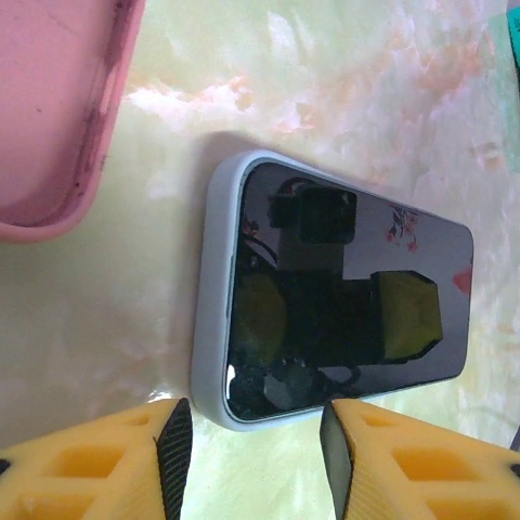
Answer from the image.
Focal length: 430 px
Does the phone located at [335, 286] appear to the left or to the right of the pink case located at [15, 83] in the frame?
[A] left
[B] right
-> [B] right
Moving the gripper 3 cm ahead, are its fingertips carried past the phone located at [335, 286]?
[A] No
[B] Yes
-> [A] No
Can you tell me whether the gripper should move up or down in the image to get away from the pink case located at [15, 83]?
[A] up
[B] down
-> [B] down
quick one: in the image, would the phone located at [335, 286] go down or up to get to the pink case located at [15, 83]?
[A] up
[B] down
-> [A] up
